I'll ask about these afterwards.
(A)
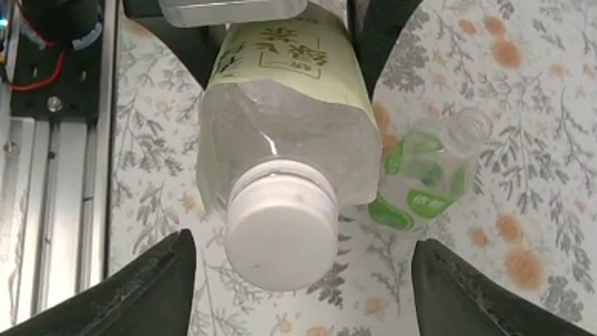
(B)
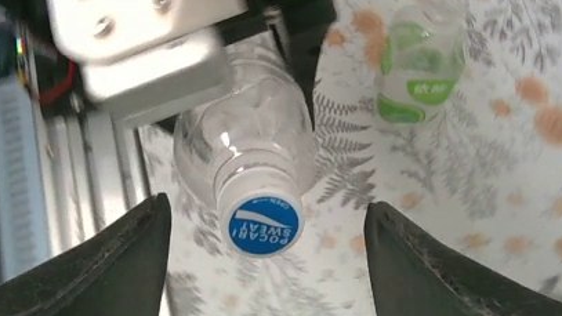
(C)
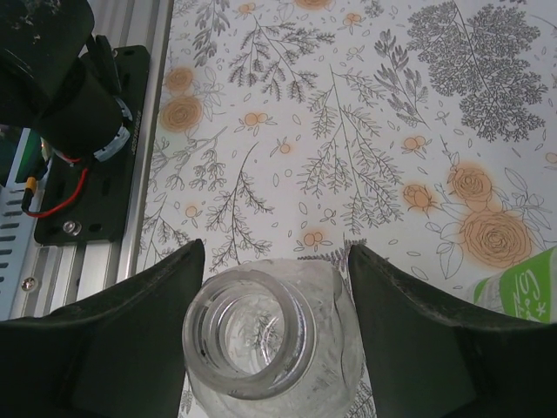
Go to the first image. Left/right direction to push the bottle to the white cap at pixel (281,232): left.
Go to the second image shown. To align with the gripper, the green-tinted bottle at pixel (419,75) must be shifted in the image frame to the left.
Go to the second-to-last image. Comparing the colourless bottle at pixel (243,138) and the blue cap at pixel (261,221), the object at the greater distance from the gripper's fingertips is the colourless bottle.
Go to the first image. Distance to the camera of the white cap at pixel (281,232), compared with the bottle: closer.
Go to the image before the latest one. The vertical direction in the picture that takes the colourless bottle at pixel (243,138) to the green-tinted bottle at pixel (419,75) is up.
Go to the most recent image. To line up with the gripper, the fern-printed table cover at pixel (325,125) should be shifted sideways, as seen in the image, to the left.
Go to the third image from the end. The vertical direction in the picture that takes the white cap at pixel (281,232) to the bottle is up.
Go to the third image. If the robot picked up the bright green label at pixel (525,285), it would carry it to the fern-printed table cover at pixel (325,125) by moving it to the left in the frame.
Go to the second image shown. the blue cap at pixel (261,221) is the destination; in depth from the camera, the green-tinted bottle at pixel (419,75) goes closer
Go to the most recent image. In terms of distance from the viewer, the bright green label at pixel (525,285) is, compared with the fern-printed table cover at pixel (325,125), closer.
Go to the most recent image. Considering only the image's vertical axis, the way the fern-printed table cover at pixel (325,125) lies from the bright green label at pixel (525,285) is up.
